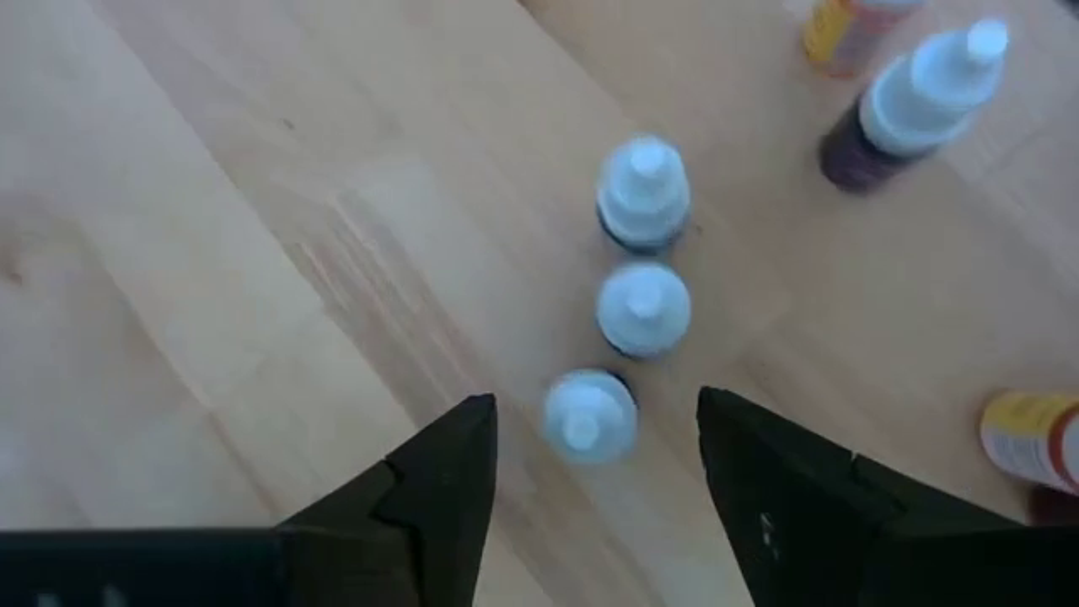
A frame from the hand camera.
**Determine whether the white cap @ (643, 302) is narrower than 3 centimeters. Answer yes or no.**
Yes

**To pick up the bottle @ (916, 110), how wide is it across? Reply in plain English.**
Approximately 1.7 centimeters.

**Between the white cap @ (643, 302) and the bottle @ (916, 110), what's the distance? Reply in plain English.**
About 6.0 centimeters apart.

